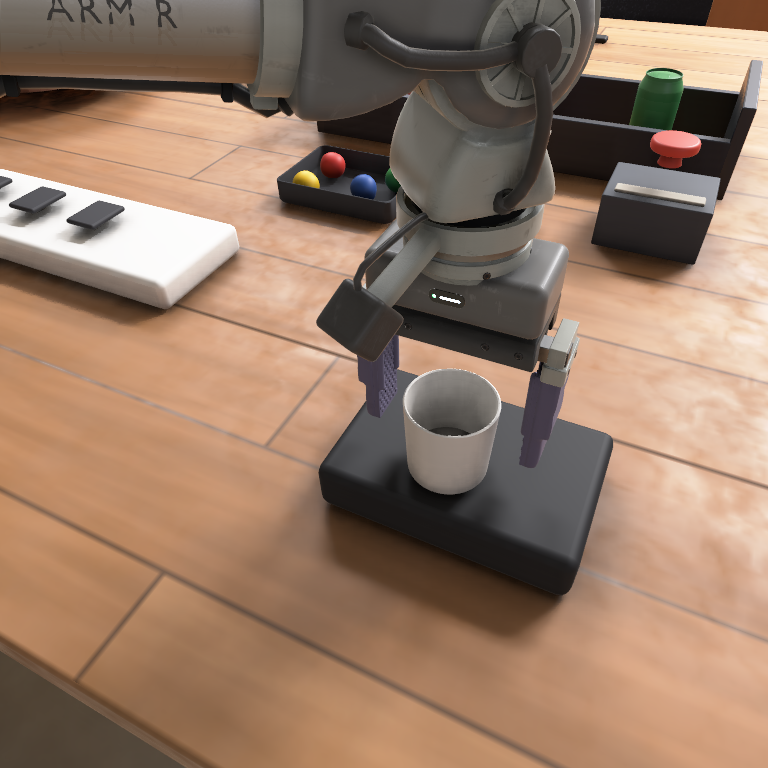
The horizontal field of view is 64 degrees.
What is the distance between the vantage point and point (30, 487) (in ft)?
1.506

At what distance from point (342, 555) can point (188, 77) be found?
0.302 meters

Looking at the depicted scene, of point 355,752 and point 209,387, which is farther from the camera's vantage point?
point 209,387

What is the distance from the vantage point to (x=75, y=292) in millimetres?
645

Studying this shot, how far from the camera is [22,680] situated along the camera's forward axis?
1087 millimetres

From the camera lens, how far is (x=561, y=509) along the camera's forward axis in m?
0.385

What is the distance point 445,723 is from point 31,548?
30.0 cm

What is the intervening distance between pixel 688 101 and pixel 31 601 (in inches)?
37.86

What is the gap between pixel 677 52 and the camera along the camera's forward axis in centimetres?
118.7

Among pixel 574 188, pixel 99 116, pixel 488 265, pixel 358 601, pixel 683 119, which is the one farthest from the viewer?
pixel 99 116

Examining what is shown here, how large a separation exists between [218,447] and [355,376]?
13.3cm

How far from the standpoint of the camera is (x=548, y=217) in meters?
0.734

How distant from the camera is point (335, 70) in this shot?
0.203 metres

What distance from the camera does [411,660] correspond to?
14.13 inches

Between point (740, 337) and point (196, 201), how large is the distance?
0.645 metres

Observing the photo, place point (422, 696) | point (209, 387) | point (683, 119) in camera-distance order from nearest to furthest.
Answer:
point (422, 696) < point (209, 387) < point (683, 119)

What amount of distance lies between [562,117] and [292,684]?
0.724 meters

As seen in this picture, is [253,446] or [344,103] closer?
[344,103]

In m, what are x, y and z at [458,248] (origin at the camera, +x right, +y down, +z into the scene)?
(0.033, -0.060, 0.270)

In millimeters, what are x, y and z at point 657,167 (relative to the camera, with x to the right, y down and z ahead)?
(341, -270, 760)

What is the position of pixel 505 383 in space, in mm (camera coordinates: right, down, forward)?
(105, 0, 527)

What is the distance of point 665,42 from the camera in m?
1.237

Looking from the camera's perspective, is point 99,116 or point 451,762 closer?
point 451,762
